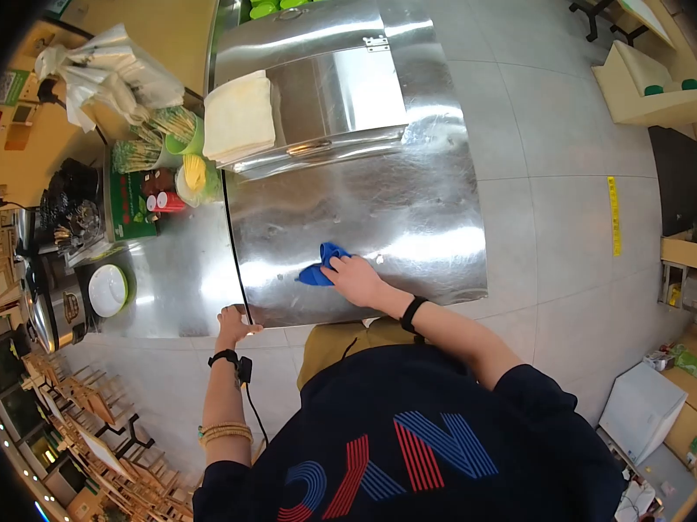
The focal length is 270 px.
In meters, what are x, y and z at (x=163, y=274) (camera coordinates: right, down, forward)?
(-1.614, 0.111, 1.918)

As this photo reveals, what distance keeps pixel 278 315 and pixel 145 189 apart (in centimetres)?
53.8

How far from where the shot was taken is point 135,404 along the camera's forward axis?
6.180 ft

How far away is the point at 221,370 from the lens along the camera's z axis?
17.84 inches

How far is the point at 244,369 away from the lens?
533 mm

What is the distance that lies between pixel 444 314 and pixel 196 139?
68.4 centimetres

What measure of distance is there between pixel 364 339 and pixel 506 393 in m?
0.361

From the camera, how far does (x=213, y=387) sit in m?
0.410

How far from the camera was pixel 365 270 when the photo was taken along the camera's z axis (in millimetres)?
578

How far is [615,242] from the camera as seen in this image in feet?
4.081

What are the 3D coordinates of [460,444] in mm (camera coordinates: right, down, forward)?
(106, 181, 199)

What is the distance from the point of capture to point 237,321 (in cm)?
62.8

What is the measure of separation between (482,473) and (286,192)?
0.657 m

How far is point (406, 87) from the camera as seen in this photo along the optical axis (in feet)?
1.845

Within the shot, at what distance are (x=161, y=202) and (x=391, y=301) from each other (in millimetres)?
650

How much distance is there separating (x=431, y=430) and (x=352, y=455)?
8.9 cm

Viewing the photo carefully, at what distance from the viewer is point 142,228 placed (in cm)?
63.4

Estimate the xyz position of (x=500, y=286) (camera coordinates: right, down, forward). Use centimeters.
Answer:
(83.4, 13.9, 129.7)
